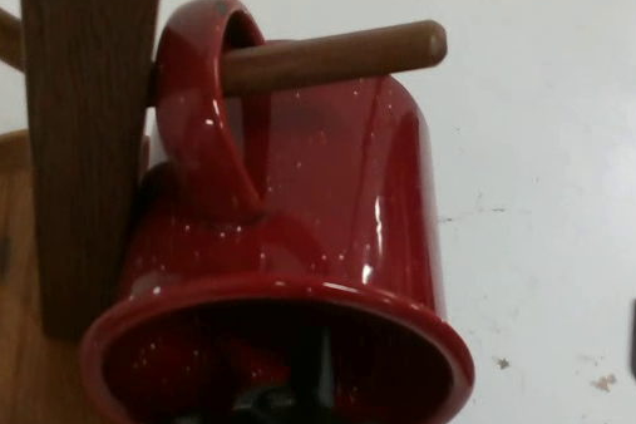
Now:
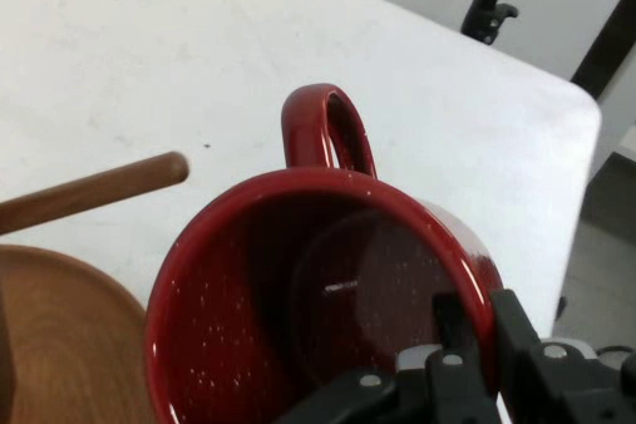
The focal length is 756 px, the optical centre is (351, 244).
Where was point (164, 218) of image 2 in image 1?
hidden
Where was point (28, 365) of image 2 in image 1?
hidden
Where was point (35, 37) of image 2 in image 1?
out of view
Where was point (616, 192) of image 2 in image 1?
out of view
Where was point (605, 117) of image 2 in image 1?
out of view
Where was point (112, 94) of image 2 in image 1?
out of view
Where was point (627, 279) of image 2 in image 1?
out of view
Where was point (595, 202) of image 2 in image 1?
out of view
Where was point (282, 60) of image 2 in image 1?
out of view
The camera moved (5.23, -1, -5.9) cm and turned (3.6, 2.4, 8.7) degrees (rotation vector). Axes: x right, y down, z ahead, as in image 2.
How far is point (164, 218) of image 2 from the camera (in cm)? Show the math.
In image 1: hidden, so can't triangulate
Depth by eye ≈ 40.5 cm
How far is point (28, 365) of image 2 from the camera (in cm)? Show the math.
In image 1: hidden, so can't triangulate
Depth by eye ≈ 32.3 cm
